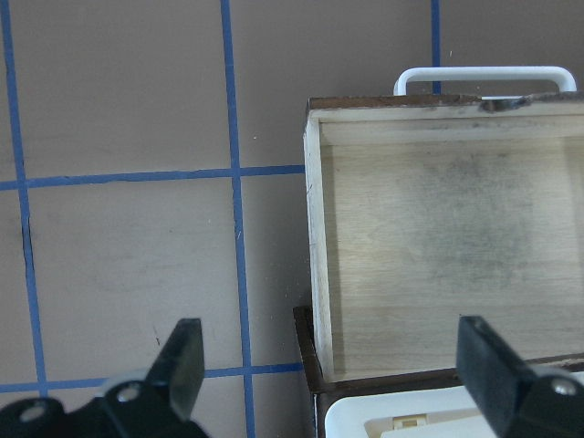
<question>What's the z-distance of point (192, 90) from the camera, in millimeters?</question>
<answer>480 mm</answer>
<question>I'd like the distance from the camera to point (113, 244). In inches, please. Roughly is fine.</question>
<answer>19 in</answer>
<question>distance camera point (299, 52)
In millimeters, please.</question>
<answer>484 mm</answer>
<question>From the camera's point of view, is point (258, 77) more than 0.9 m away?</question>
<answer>no</answer>
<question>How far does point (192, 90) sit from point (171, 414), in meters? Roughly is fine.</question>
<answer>0.45 m</answer>
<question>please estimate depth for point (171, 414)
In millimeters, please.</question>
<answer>84 mm</answer>
